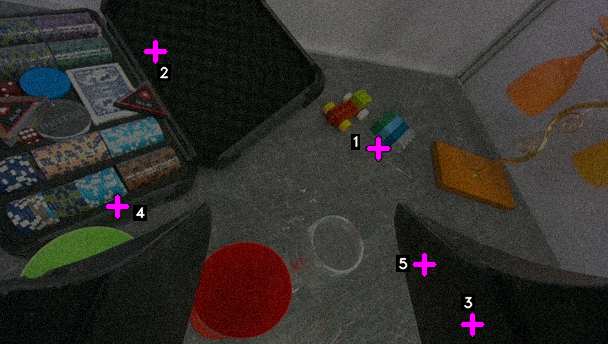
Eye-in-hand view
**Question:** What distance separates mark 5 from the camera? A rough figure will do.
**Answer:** About 4 inches from the camera.

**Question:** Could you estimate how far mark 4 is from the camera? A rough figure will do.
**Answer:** The depth is 14 inches.

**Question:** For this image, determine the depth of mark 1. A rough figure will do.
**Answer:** Roughly 26 inches.

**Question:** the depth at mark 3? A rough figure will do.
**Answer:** The camera is 3 inches from mark 3.

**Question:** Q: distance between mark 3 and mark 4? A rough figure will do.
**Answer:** They're about 15 inches apart.

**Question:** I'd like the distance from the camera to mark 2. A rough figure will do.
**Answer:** 19 inches, roughly.

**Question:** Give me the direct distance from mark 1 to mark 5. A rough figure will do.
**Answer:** About 22 inches, straight-line.

